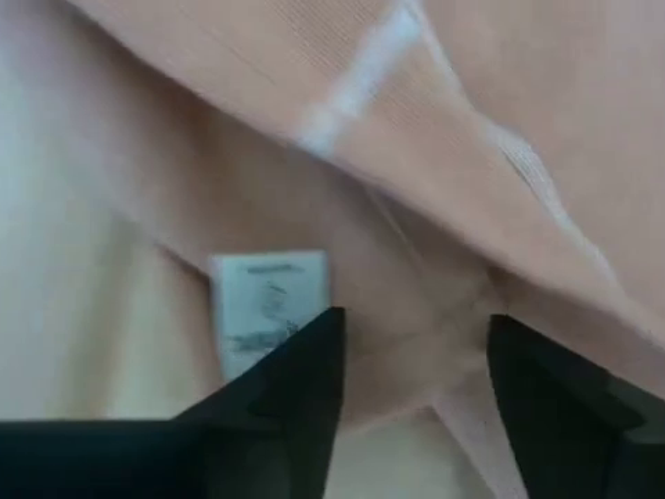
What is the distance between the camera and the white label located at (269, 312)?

It's roughly 10.6 centimeters from the lens.

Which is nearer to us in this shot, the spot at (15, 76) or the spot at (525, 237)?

The spot at (525, 237) is closest.

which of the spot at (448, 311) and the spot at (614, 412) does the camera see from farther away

The farther one is the spot at (448, 311).

